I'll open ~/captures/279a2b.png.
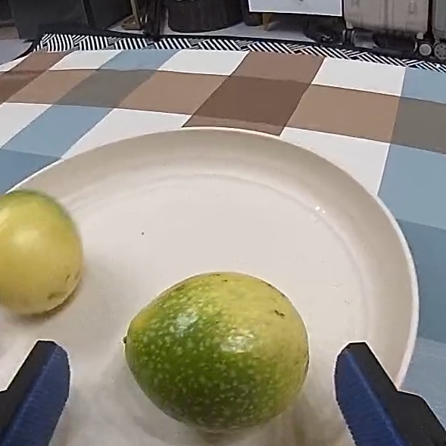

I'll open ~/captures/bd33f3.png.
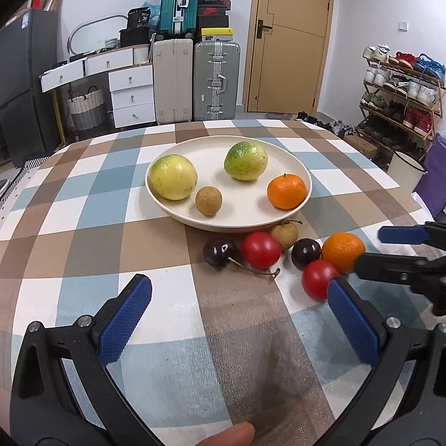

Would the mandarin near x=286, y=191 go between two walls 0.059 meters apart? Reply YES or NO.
YES.

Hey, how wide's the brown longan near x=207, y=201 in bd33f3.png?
0.027 meters.

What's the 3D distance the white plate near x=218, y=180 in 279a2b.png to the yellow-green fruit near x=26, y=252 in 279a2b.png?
0.101 meters.

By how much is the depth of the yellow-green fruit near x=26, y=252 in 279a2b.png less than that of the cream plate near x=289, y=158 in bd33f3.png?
0.111 meters.

